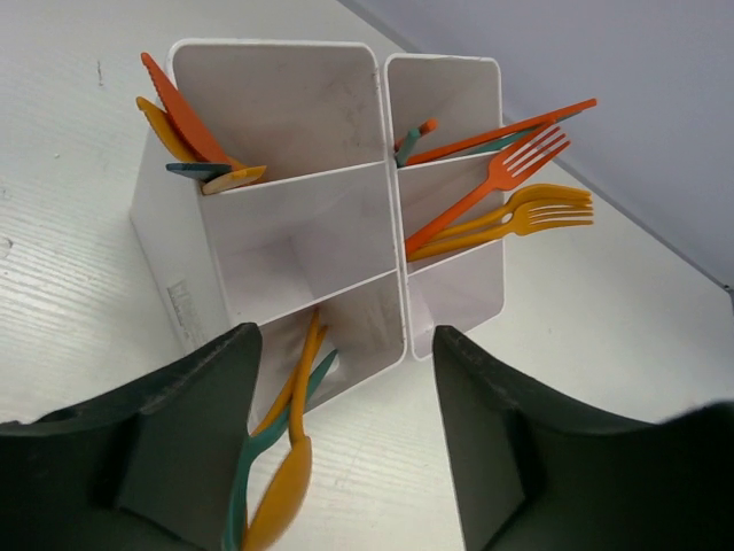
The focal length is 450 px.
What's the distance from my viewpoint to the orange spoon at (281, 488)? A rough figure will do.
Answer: The orange spoon at (281, 488) lies at roughly 16 centimeters from the camera.
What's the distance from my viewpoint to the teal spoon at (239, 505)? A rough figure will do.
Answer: The teal spoon at (239, 505) lies at roughly 15 centimeters from the camera.
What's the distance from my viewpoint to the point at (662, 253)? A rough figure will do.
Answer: The point at (662, 253) lies at roughly 63 centimeters from the camera.
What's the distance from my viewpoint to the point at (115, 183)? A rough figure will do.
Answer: The point at (115, 183) lies at roughly 25 centimeters from the camera.
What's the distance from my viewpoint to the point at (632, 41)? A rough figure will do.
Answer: The point at (632, 41) lies at roughly 42 centimeters from the camera.
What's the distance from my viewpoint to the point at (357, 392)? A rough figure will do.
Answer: The point at (357, 392) lies at roughly 31 centimeters from the camera.
